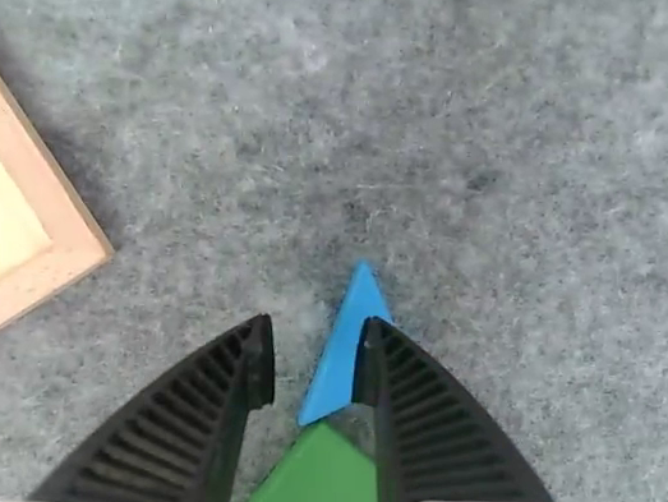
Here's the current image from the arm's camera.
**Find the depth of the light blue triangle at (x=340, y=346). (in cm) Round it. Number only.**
16

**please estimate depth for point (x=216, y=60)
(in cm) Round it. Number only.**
16

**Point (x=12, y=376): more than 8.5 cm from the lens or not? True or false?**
True

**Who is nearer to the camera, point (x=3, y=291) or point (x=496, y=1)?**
point (x=3, y=291)

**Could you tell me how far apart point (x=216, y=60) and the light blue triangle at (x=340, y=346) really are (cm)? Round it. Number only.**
9

